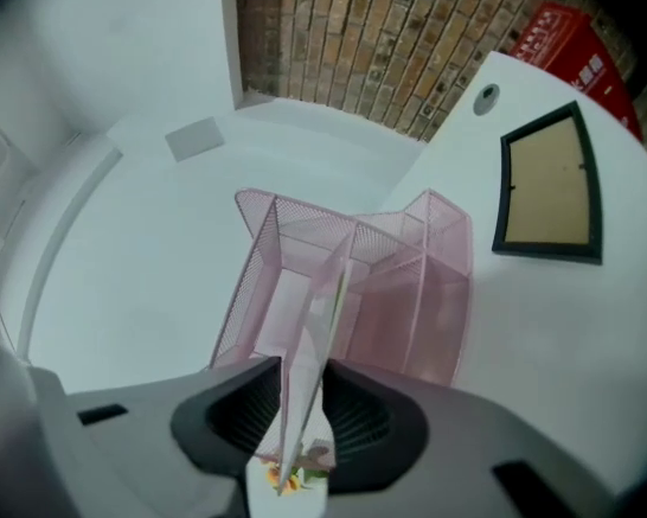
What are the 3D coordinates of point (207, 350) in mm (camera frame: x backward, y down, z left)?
(-382, 241, 304)

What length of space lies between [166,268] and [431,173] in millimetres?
733

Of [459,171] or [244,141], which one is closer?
[459,171]

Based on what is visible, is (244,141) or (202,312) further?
(244,141)

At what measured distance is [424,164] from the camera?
0.358 m

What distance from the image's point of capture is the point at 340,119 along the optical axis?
2.034 feet

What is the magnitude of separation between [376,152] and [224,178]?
56.8 centimetres

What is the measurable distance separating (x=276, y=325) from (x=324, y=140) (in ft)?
2.068

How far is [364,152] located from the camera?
0.606m

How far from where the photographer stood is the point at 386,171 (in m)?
0.642

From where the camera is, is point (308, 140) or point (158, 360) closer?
point (158, 360)

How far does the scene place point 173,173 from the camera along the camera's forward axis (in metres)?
0.557

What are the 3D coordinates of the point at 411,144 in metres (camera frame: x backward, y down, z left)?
(-0.653, -0.479, -0.373)

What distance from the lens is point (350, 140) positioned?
587 mm

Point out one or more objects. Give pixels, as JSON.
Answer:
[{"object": "notebook", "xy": [313, 350]}, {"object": "organizer", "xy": [405, 291]}]

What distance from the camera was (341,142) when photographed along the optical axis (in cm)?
59.0

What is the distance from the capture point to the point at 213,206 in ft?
1.758

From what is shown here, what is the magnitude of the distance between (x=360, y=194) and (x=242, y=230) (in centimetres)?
45.4
